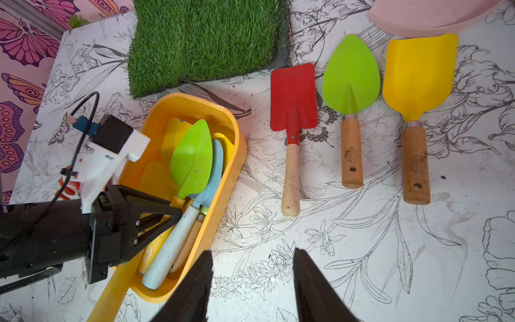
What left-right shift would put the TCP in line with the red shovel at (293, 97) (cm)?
right: 5.7 centimetres
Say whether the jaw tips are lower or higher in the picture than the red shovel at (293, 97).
lower
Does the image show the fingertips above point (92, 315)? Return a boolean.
true
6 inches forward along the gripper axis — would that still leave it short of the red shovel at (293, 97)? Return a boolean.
true
